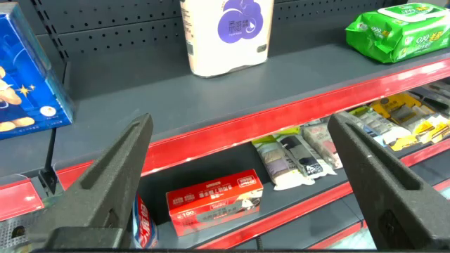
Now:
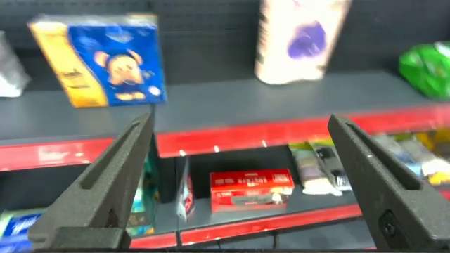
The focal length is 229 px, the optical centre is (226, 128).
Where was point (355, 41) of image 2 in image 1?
[296, 17]
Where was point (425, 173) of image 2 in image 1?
[387, 142]
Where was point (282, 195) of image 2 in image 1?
[252, 200]
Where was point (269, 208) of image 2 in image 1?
[242, 216]
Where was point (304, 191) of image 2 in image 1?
[275, 188]
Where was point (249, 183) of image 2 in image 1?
[212, 195]
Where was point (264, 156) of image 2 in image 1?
[227, 158]
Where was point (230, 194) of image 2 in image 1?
[193, 212]
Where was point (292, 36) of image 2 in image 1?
[219, 14]
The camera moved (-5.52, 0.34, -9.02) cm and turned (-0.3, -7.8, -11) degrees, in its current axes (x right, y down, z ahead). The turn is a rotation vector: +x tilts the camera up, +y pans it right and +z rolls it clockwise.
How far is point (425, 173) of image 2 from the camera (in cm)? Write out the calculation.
Match in image 1: (387, 142)
Lens distortion: small
With the camera's turn undone = (387, 142) rotated by (0.3, 7.8, 11) degrees = (432, 180)
Disparity in x = 432 - 425 = 7 px, too small to triangulate
Depth by eye ~ 83.1 cm
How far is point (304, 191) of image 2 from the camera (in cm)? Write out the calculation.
Match in image 1: (275, 188)
Lens distortion: small
With the camera's turn undone = (275, 188) rotated by (0.3, 7.8, 11) degrees = (296, 200)
Disparity in y = 200 - 191 = 9 px, too small to triangulate
Depth by eye ~ 78.2 cm
